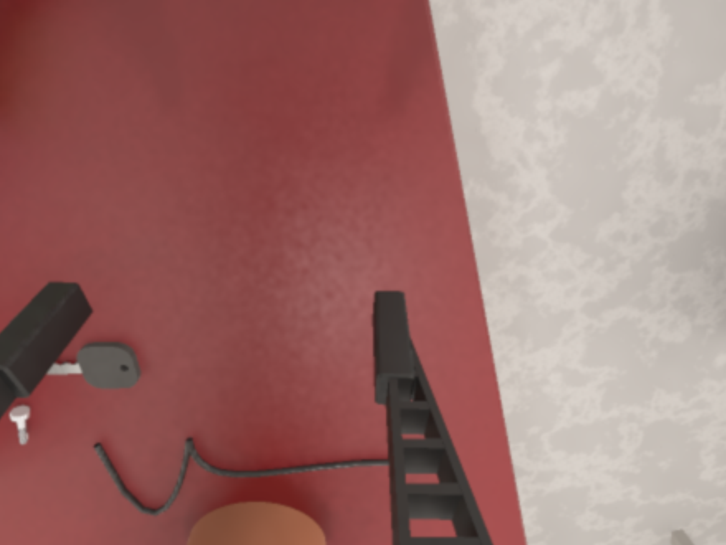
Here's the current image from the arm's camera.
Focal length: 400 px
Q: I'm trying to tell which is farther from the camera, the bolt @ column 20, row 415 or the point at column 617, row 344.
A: point at column 617, row 344
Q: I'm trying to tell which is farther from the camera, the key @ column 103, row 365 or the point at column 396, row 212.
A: key @ column 103, row 365
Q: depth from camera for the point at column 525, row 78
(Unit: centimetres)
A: 97
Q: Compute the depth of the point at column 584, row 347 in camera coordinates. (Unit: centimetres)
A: 136
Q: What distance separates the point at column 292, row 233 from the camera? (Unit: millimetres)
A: 162
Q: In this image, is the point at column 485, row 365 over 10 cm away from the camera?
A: Yes.
